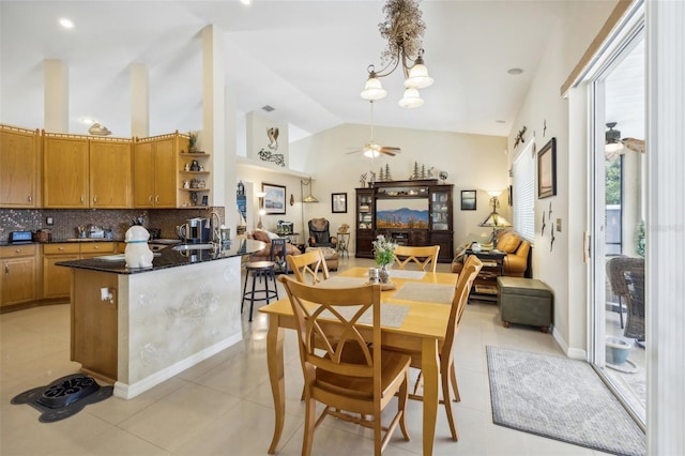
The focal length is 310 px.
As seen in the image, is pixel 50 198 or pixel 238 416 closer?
pixel 238 416

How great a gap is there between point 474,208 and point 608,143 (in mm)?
5962

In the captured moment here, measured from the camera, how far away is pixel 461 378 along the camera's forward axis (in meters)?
2.39

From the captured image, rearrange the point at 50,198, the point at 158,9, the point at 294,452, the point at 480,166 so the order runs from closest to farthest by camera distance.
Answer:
the point at 294,452 → the point at 158,9 → the point at 50,198 → the point at 480,166

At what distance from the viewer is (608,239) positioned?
2.39m

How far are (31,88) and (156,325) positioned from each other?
17.0ft

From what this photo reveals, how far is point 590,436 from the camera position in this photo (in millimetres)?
1740

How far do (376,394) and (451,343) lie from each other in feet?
1.76

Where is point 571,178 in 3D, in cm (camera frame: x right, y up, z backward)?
(193, 42, -259)

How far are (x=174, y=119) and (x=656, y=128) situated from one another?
7863 mm

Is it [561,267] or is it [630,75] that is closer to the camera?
[630,75]

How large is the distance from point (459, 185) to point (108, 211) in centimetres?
777

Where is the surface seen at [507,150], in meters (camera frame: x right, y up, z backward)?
(3.99, 1.87, -7.42)

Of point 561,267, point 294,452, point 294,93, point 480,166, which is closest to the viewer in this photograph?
point 294,452

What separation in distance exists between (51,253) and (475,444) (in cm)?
543

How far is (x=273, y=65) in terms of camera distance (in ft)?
17.3

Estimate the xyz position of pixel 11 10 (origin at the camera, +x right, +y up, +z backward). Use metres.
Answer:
(-3.62, 2.38, -3.36)

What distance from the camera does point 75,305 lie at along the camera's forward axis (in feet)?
7.97

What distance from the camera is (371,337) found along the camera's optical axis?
1.46 metres

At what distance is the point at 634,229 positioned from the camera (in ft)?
6.84

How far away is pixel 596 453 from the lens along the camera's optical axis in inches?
63.9

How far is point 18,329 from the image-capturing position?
3.35 meters
